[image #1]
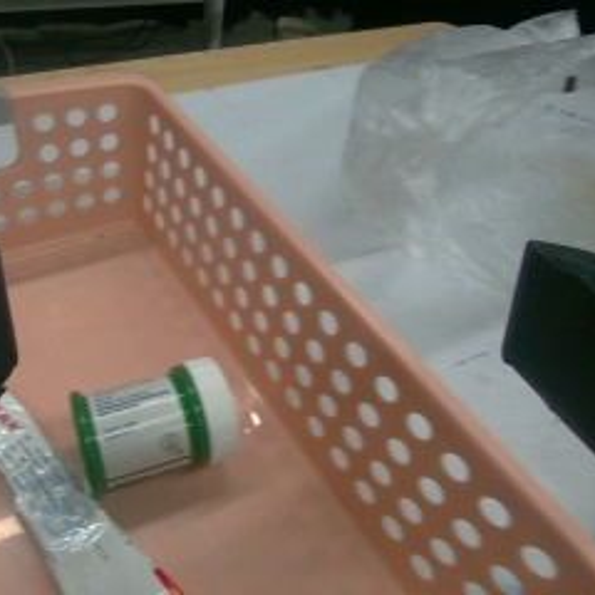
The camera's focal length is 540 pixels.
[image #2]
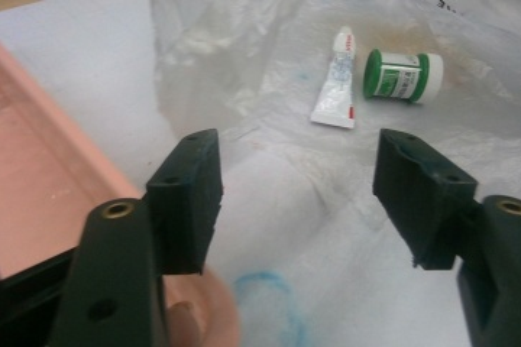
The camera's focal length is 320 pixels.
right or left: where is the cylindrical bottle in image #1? left
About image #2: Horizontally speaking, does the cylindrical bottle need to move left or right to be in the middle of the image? left
